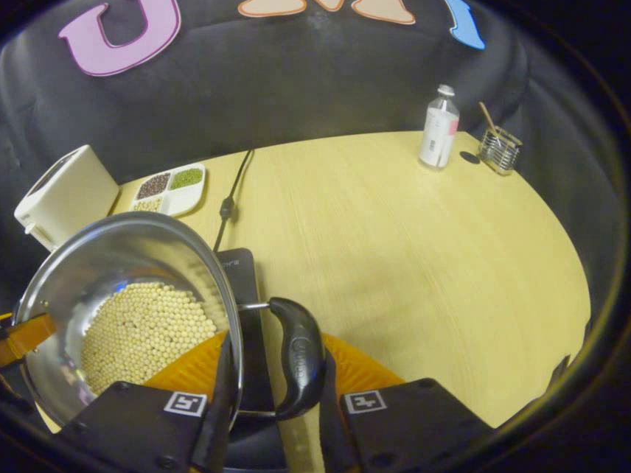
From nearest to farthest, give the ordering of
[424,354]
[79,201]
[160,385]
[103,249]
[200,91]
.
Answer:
[160,385] < [103,249] < [424,354] < [79,201] < [200,91]

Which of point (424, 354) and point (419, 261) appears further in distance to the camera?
point (419, 261)

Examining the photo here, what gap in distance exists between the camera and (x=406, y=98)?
43.6 cm

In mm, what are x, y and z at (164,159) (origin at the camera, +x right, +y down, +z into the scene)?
(-329, -199, 419)

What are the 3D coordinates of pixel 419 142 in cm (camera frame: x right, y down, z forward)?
(26.2, -25.0, 49.1)

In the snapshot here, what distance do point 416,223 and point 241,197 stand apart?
0.29 metres

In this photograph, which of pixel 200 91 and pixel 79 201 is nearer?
pixel 79 201

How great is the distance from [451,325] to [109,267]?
15.58 inches

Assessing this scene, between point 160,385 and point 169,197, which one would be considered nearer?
point 160,385

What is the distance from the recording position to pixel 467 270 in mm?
280

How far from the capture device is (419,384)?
0.07 m

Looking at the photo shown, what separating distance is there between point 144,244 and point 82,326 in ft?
0.54

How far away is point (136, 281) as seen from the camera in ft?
0.63

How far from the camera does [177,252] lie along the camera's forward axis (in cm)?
16.1

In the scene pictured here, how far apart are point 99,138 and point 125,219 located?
1.144ft

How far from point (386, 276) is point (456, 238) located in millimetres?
143

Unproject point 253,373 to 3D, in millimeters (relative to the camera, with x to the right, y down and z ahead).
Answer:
(-46, 132, 163)

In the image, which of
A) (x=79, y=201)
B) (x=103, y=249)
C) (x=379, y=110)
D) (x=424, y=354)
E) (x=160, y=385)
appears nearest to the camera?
(x=160, y=385)

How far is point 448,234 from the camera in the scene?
0.32 metres

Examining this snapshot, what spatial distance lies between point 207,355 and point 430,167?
1.602 ft

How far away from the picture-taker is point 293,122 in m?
0.45

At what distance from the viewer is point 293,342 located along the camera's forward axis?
112mm

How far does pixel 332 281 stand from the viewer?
0.28 m
